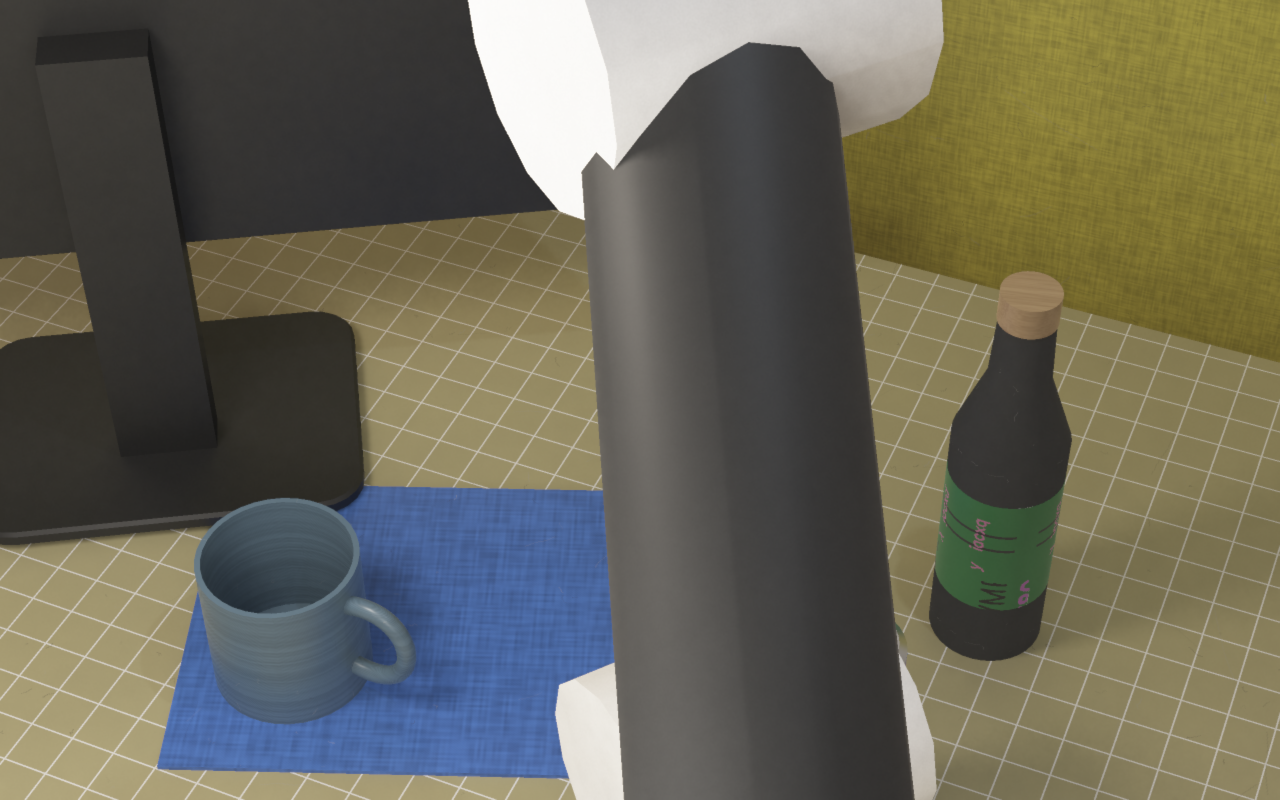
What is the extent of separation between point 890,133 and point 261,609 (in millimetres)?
544

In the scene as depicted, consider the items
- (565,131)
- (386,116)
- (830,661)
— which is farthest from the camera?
(386,116)

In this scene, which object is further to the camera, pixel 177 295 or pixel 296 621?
pixel 177 295

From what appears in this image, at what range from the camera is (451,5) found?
1.183 meters

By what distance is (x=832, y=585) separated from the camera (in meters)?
0.656

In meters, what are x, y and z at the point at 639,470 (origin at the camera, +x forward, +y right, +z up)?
(0.677, 0.000, -0.021)

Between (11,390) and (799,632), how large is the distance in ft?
2.746

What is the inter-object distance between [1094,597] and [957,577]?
0.106 m

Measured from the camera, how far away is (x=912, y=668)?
4.016 ft

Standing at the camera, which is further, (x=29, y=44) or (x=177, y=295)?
(x=177, y=295)

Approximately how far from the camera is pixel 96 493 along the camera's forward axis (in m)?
1.305

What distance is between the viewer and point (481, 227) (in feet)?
4.921

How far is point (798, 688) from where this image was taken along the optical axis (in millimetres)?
640

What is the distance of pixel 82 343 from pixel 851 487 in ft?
2.726

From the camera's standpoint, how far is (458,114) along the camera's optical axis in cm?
123.0

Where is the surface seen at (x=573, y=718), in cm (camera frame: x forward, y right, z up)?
(95.0, -2.7, -13.1)

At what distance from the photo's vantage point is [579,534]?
1294 mm
